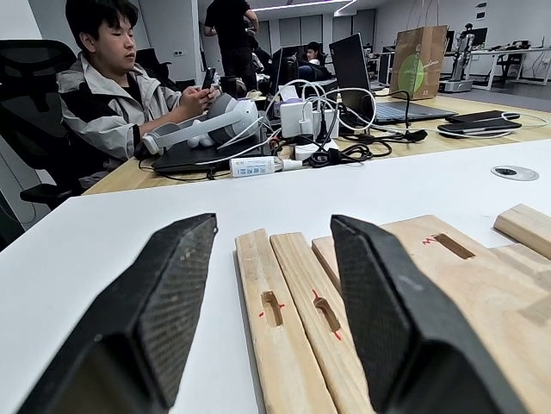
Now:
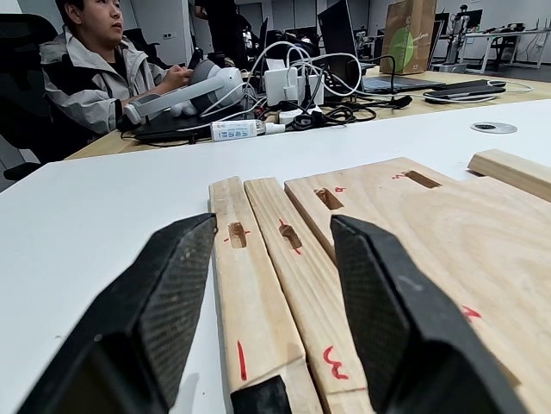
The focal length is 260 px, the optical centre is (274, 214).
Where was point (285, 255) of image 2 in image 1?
[325, 340]
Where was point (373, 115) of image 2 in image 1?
[388, 149]
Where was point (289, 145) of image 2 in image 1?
[308, 185]
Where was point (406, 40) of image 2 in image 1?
[416, 67]
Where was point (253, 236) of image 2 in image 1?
[288, 312]
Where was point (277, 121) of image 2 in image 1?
[293, 154]
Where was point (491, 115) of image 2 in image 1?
[510, 156]
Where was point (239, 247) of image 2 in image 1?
[276, 326]
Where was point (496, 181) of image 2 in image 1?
[528, 251]
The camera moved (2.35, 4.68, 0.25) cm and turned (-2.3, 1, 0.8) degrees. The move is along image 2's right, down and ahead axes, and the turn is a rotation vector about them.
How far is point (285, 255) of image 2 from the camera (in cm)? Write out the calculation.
Same point in image 1: (325, 340)
Lens distortion: small
With the camera's turn undone = (325, 340) rotated by (2.3, -1, -0.8) degrees = (321, 326)
Parallax in y = 326 - 255 = 71 px
Pixels from centre = 326 - 214 = 112 px
Depth = (focal length * move down - pixels from centre * move ahead) / parallax = (260 * 4.68 - 112 * 0.25) / 71 = (1216.8 - 28) / 71 = 1188.8 / 71 = 16.7 cm
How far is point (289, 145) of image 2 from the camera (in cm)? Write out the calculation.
Same point in image 1: (308, 185)
Lens distortion: small
With the camera's turn undone = (308, 185) rotated by (2.3, -1, -0.8) degrees = (303, 174)
Parallax in y = 174 - 145 = 29 px
Pixels from centre = 174 - 214 = -40 px
Depth = (focal length * move down - pixels from centre * move ahead) / parallax = (260 * 4.68 - (-40) * 0.25) / 29 = (1216.8 - (-10)) / 29 = 1226.8 / 29 = 42.3 cm
